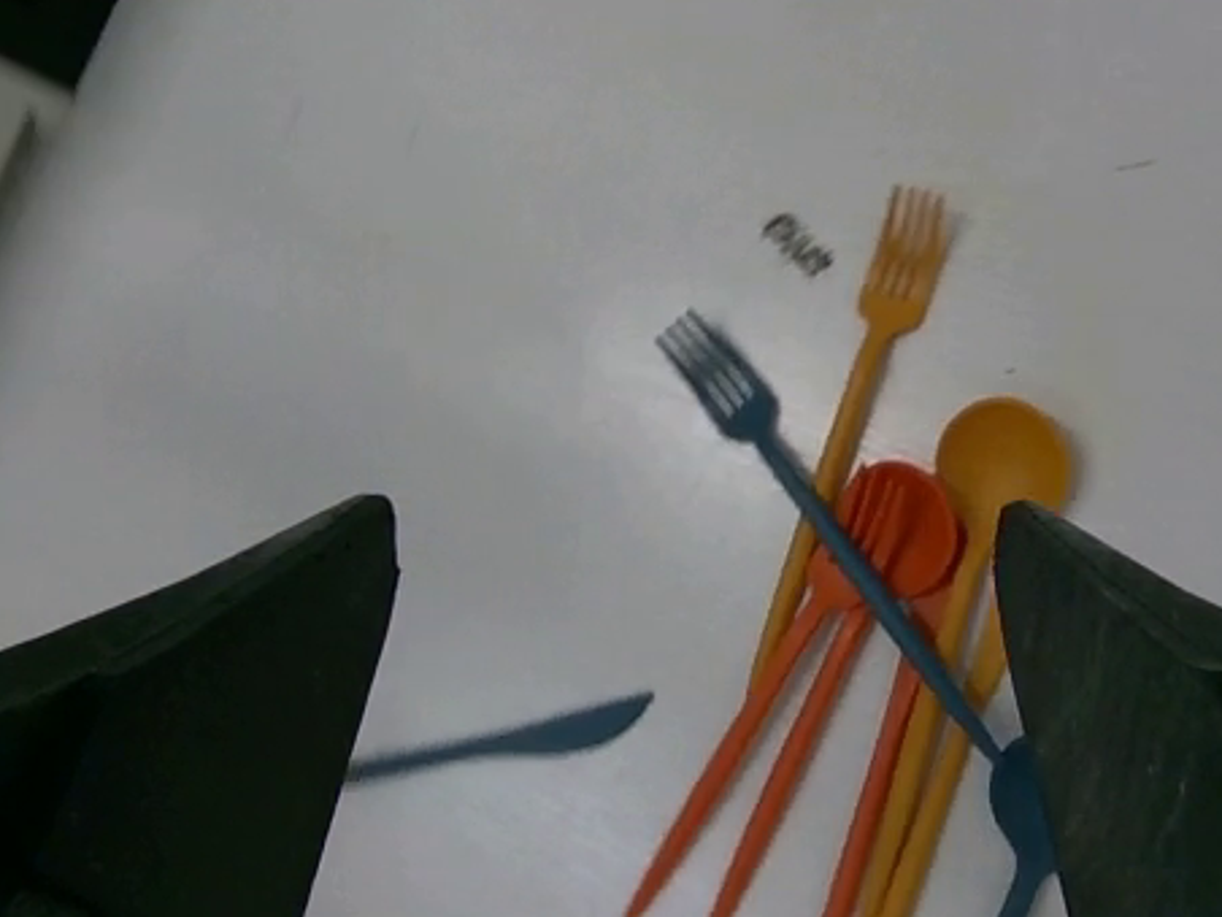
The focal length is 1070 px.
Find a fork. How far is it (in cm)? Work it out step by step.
Position in the image: (736, 393)
Opposite edges: (681, 320), (995, 760)
Apparent size = √((995 - 681)² + (760 - 320)²) = 541 px
Real size ≈ 17.9 cm
Depth = focal length × real size / apparent size = 1070 × 17.9 / 541 = 35.4 cm
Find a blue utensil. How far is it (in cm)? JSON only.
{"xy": [574, 731], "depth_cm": 37.2}
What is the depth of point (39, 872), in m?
0.07
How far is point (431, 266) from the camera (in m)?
0.42
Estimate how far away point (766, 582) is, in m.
0.36
